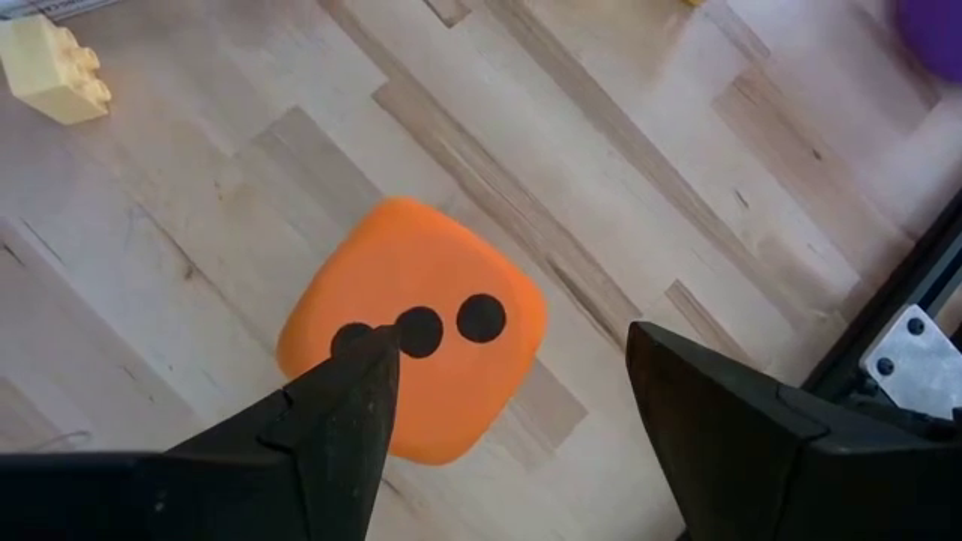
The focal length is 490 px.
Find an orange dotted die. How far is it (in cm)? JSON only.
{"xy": [415, 277], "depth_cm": 16.9}
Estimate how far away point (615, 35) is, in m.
0.28
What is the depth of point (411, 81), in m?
0.26
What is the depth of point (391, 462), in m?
0.24
